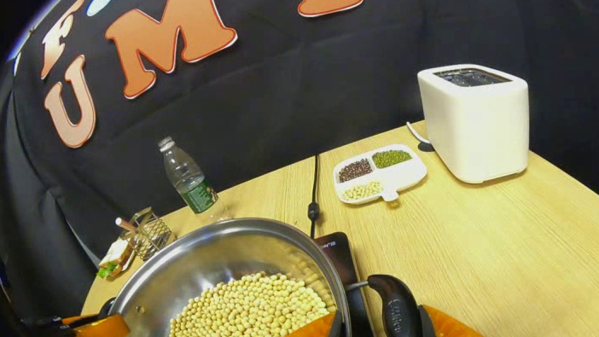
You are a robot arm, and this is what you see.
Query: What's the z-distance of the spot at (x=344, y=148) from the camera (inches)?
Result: 24.4in
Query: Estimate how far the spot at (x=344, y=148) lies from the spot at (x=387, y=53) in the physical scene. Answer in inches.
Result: 11.1in
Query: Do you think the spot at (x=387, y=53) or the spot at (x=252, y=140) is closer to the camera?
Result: the spot at (x=387, y=53)
